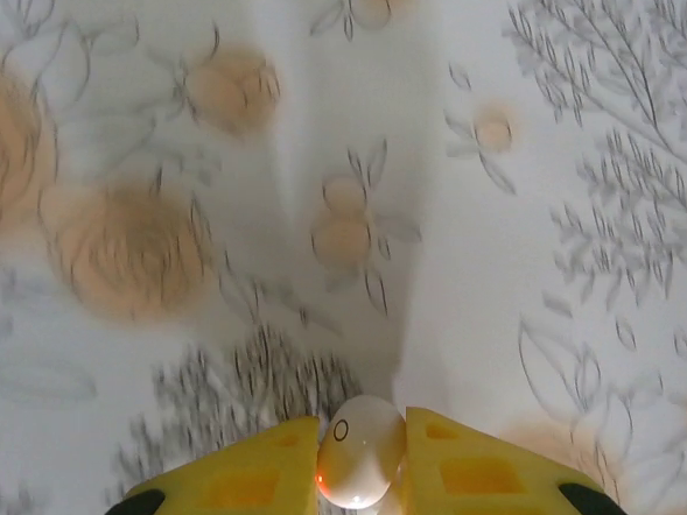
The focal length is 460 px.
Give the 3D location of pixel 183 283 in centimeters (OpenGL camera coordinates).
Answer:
(-3.3, -0.5, -9.4)

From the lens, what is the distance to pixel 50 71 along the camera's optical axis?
9.2 centimetres

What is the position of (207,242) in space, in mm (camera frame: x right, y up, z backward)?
(-28, 3, -95)

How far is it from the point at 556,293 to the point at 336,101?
6.6cm

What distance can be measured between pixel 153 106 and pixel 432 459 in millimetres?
85

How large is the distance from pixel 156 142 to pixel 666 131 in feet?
0.387

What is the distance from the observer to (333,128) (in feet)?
0.324

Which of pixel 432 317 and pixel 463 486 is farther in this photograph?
pixel 432 317

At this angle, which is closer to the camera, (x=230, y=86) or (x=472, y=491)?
(x=472, y=491)

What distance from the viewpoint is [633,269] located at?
107 millimetres

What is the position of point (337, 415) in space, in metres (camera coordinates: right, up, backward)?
(-0.001, -0.032, -0.091)

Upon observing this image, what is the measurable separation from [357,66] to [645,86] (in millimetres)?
71

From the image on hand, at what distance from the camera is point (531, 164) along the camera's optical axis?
0.341 feet

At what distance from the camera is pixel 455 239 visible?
101mm

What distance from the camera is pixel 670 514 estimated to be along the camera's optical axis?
0.348ft

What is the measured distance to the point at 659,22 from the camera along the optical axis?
4.28 inches

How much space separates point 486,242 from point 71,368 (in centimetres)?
9.1

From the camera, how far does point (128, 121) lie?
0.094m

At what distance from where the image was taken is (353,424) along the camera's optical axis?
0.285 feet

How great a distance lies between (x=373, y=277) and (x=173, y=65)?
6.1 centimetres
